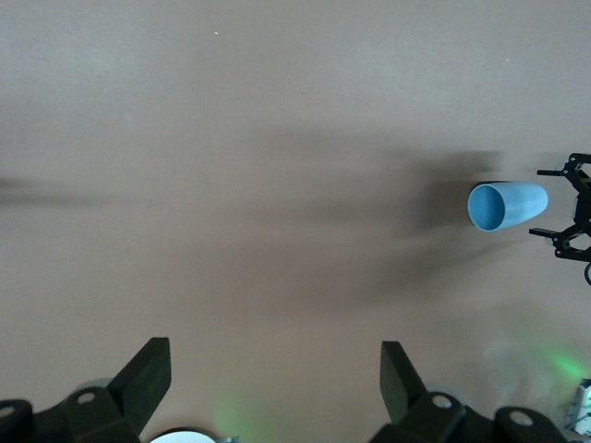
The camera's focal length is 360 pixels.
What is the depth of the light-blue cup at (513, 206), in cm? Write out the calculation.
Physical size ~ 12.3 cm
Edges: (467, 206), (546, 206)
Size in pixels = 546 - 467 = 79 px
Depth = focal length * physical size / size in pixels = 360 * 12.3 / 79 = 56.1 cm
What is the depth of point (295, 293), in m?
0.585
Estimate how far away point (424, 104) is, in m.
0.533
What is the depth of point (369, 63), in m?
0.493
